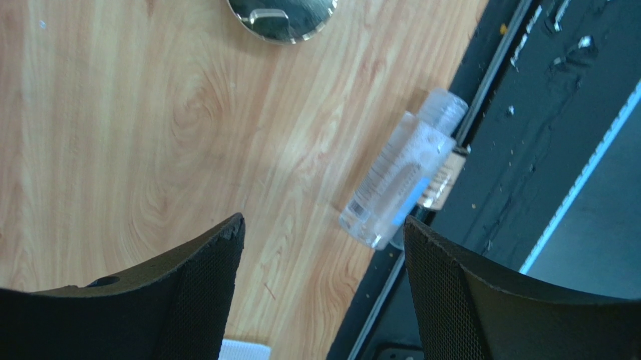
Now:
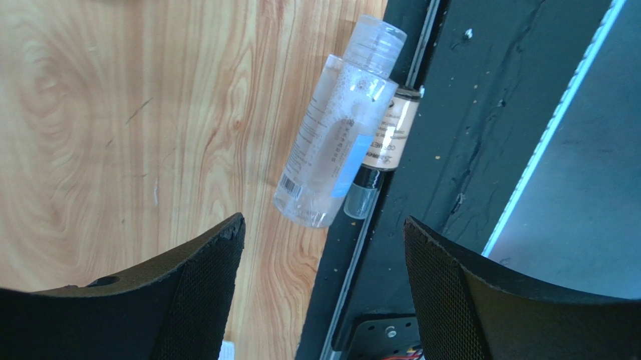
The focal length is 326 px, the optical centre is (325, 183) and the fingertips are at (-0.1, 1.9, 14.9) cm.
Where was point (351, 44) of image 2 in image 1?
[425, 107]
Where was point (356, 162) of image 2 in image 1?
[415, 199]
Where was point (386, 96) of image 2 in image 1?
[447, 150]
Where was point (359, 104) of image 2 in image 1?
[427, 153]
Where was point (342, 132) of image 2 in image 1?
[411, 173]
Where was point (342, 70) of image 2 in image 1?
[417, 126]
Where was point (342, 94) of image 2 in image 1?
[415, 144]
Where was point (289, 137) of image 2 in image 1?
[360, 172]
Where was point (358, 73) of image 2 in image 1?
[429, 130]
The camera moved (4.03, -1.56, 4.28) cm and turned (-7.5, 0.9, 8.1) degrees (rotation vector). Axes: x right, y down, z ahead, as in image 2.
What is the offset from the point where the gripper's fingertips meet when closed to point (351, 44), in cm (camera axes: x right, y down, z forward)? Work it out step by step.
In image 1: (425, 107)
Lens distortion: small
With the camera's turn undone = (425, 107) rotated by (7.5, -0.9, -8.1) degrees = (408, 47)
Shift in x = 408 − 351 = 57 px
Pixels from centre = 408 − 325 = 83 px
Depth = (focal length × move right − pixels from centre × move ahead) / shift = (326 × 4.03 − 83 × 4.28) / 57 = (1313.78 − 355.24) / 57 = 958.54 / 57 = 16.8 cm
Right of the camera = (x − centre x) × depth / focal length = (351 − 325) × 16.8 / 326 = 1.3 cm
Down from the camera = (y − centre y) × depth / focal length = (44 − 183) × 16.8 / 326 = -7.2 cm
From the fingertips = (right, down, depth) − fingertips = (1.3, -7.2, 16.8) − (-0.1, 1.9, 14.9) = (1.4, -9.1, 1.9) cm
Between the fingers? no
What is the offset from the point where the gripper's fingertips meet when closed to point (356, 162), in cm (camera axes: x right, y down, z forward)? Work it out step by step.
In image 1: (415, 199)
Lens distortion: small
With the camera's turn undone = (415, 199) rotated by (7.5, -0.9, -8.1) degrees = (408, 144)
Shift in x = 408 − 356 = 52 px
Pixels from centre = 408 − 325 = 83 px
Depth = (focal length × move right − pixels from centre × move ahead) / shift = (326 × 4.03 − 83 × 4.28) / 52 = (1313.78 − 355.24) / 52 = 958.54 / 52 = 18.4 cm
Right of the camera = (x − centre x) × depth / focal length = (356 − 325) × 18.4 / 326 = 1.7 cm
Down from the camera = (y − centre y) × depth / focal length = (162 − 183) × 18.4 / 326 = -1.2 cm
From the fingertips = (right, down, depth) − fingertips = (1.7, -1.2, 18.4) − (-0.1, 1.9, 14.9) = (1.8, -3.1, 3.5) cm
Between the fingers? no
